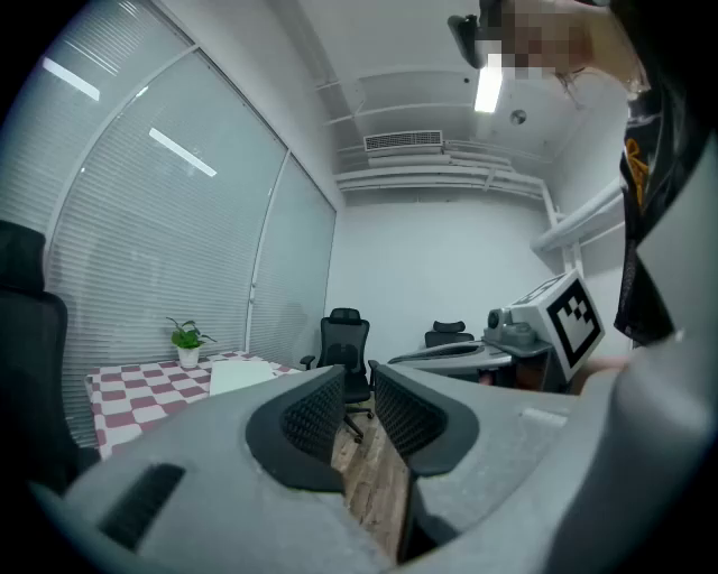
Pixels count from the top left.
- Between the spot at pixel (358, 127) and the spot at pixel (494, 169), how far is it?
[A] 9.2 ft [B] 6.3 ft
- [B] 6.3 ft
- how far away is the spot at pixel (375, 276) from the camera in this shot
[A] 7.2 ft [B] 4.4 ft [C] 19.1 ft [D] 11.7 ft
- [A] 7.2 ft
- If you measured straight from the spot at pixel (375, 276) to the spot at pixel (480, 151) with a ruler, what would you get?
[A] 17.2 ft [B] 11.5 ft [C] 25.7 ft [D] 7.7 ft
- [D] 7.7 ft
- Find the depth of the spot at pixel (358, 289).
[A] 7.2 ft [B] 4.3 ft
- [A] 7.2 ft
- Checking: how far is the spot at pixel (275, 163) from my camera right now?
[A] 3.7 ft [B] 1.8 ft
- [A] 3.7 ft
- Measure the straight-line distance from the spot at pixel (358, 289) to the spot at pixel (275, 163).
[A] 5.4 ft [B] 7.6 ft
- [A] 5.4 ft
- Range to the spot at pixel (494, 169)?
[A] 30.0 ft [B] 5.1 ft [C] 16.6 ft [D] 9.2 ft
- [B] 5.1 ft
